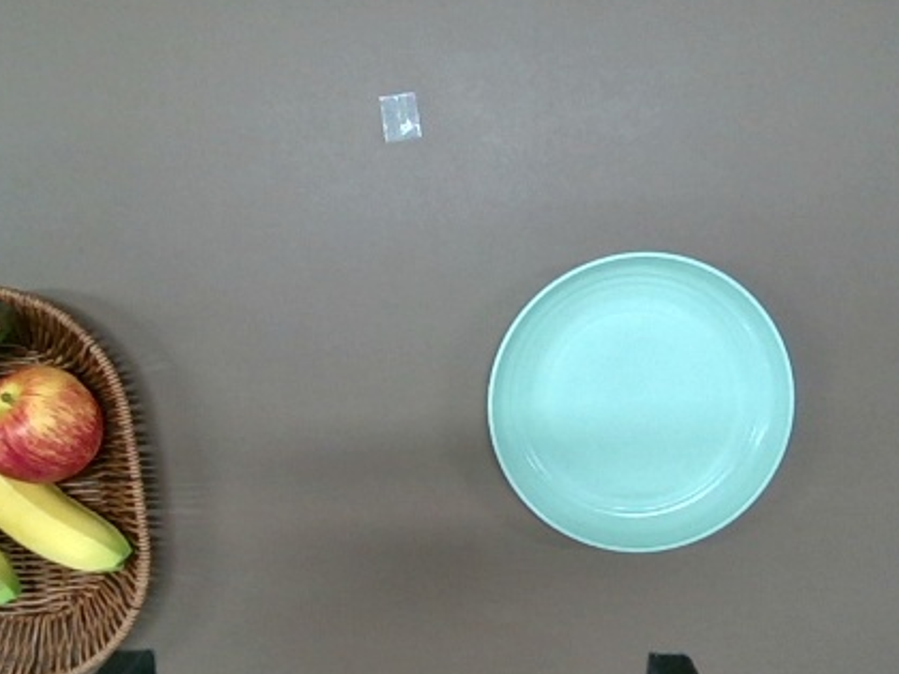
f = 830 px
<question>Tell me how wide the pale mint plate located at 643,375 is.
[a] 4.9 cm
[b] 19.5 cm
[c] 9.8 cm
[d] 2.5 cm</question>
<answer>[b] 19.5 cm</answer>
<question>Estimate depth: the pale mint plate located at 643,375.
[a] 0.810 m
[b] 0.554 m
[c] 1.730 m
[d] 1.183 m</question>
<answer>[b] 0.554 m</answer>
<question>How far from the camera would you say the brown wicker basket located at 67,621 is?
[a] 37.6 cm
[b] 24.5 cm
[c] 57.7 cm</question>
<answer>[c] 57.7 cm</answer>
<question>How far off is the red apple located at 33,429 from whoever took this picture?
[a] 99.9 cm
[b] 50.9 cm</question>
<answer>[b] 50.9 cm</answer>
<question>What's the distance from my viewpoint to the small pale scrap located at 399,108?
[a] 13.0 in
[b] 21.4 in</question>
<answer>[b] 21.4 in</answer>
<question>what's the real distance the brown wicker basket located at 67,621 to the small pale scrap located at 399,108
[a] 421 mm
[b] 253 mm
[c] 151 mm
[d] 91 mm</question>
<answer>[a] 421 mm</answer>
